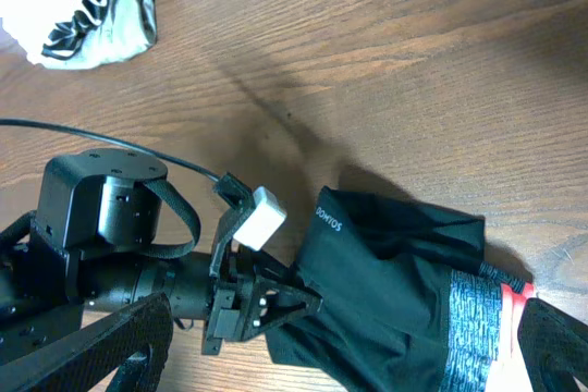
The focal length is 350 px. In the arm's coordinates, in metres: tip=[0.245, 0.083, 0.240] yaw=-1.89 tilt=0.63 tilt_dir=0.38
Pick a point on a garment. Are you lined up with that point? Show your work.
Garment: pixel (400, 335)
Going straight down, the gripper lands at: (464, 242)
Offset right in the picture ≈ -0.048 m
Offset up in the picture ≈ -0.080 m
Picture right, in the arm's axes = (cos(yaw), sin(yaw)) = (cos(-1.89), sin(-1.89)) = (-0.314, -0.949)
Picture up, in the arm's axes = (-sin(yaw), cos(yaw)) = (0.949, -0.314)
Move = offset right × picture right + offset up × picture up = -0.048 × (-0.314, -0.949) + (-0.080) × (0.949, -0.314) = (-0.061, 0.071) m
New position = tip + move = (0.245, 0.083) + (-0.061, 0.071) = (0.184, 0.154) m
Length of the move = √((-0.061)² + 0.071²) = 0.094 m
Lined up (within 0.02 m)? 0.094 ≥ 0.02, so no
